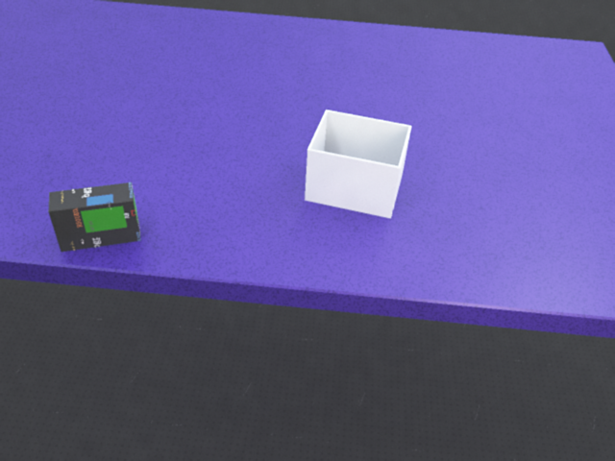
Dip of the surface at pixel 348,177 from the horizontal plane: 90°
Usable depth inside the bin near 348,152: 2.6 inches
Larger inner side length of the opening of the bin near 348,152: 3.7 inches
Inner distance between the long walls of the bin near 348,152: 3.0 inches
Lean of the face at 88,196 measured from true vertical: 90°
